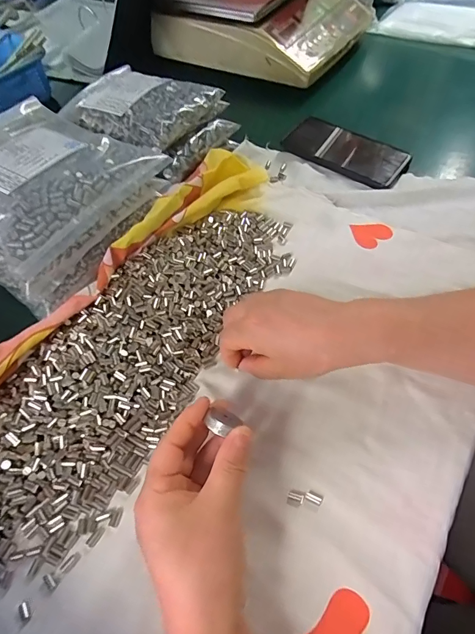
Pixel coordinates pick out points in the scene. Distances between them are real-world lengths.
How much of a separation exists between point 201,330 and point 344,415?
5.99 inches

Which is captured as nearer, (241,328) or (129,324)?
(241,328)

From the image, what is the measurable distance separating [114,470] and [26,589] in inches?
3.49

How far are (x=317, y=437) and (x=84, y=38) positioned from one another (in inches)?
34.69

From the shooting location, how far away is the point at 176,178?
0.463 m

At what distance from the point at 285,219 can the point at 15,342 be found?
0.304 metres

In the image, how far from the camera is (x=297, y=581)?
0.264 m

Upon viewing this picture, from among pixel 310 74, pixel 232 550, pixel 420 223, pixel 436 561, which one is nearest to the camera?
pixel 232 550

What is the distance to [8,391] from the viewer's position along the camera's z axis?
354 mm

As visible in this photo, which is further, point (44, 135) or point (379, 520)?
point (44, 135)

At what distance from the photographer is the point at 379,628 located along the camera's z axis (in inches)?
9.60

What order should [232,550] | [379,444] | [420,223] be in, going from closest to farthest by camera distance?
[232,550] → [379,444] → [420,223]

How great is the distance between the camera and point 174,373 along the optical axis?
354 millimetres

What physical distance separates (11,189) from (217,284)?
20.7 centimetres

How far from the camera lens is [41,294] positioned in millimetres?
385

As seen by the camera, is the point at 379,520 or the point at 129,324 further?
the point at 129,324

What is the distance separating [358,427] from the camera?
0.311m

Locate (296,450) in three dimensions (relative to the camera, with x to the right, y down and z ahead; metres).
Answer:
(0.047, 0.105, 0.308)

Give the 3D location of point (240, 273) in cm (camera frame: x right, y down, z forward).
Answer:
(0.4, -4.7, 40.9)

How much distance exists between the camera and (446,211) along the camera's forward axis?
42.5cm

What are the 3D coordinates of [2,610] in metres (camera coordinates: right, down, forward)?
(-0.159, 0.199, 0.280)

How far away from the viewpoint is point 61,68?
29.10 inches

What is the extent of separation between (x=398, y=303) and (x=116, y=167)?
0.298 meters
